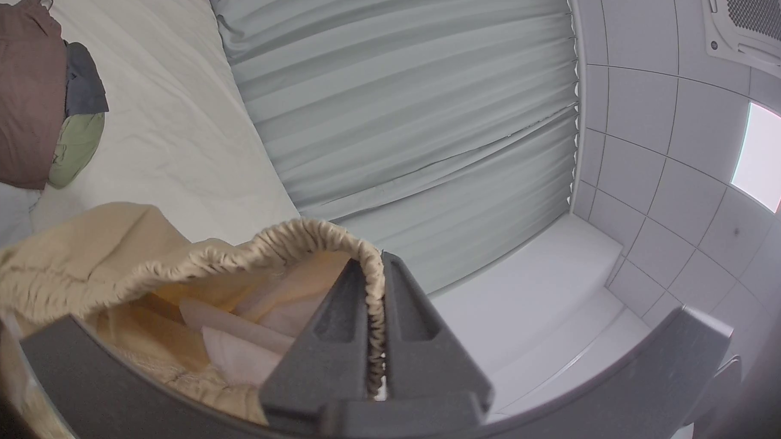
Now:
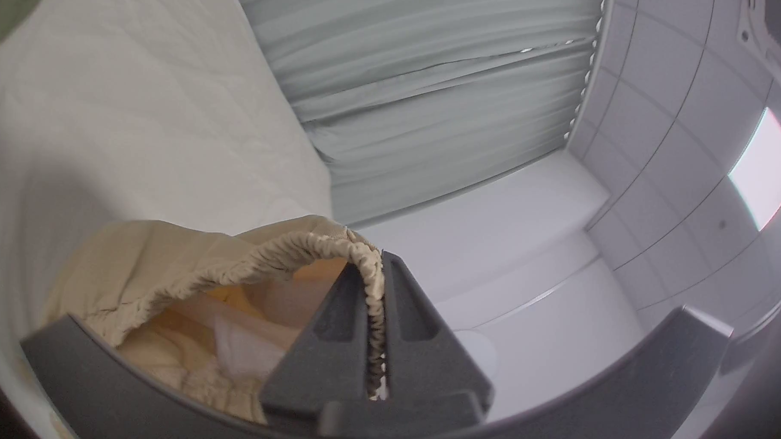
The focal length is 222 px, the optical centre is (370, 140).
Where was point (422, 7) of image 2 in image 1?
[411, 116]
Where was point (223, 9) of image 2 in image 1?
[240, 132]
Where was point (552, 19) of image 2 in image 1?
[531, 100]
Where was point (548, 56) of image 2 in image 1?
[534, 134]
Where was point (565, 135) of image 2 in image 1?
[567, 199]
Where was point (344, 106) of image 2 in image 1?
[348, 210]
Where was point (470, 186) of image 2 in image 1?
[480, 269]
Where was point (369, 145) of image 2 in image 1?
[374, 243]
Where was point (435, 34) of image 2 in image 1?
[425, 138]
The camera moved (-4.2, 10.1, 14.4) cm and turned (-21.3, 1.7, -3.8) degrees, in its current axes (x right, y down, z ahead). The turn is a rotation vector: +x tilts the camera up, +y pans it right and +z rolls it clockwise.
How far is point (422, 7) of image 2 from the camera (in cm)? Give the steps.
Match in image 1: (411, 116)
Lens distortion: too large to triangulate
Depth: about 103.6 cm
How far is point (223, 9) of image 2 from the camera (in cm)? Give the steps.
Match in image 1: (240, 132)
Lens distortion: too large to triangulate
Depth: about 68.0 cm
